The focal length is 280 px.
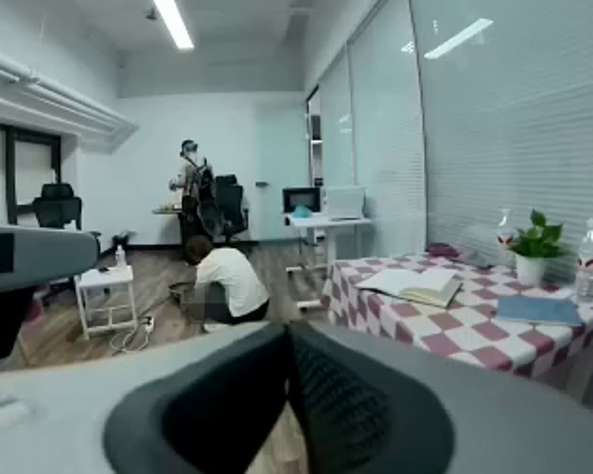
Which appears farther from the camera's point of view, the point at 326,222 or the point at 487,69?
the point at 326,222

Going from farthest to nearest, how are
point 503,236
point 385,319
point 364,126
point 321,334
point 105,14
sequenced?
point 105,14, point 364,126, point 503,236, point 385,319, point 321,334

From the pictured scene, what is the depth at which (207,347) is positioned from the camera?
0.088 metres

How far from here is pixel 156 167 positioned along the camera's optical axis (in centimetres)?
421.9

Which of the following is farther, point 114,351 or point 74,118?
point 74,118

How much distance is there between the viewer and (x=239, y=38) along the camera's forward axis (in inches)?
154.54

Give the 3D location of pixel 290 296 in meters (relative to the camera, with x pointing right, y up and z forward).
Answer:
(-0.053, -0.581, 2.805)

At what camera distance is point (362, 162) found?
239.6 cm

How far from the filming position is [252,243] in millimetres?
4630

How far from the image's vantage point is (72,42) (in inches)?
97.39

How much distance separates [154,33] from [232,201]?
2893 millimetres

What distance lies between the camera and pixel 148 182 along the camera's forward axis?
13.912ft

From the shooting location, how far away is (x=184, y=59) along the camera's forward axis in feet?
12.970

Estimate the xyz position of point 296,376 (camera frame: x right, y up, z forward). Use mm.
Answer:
(0, -53, 107)

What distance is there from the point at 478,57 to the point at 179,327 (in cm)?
260.7

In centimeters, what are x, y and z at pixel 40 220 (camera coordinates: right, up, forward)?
(-260.9, 5.5, 235.3)

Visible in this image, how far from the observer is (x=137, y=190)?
13.893 ft

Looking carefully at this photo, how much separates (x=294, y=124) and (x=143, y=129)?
2.521 metres

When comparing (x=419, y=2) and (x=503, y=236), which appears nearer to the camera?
(x=503, y=236)

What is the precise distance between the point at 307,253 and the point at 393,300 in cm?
269.6

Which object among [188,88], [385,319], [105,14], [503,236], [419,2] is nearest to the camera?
[385,319]

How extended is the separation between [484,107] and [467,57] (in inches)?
10.05

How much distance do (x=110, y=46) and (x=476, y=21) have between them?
4.988 meters
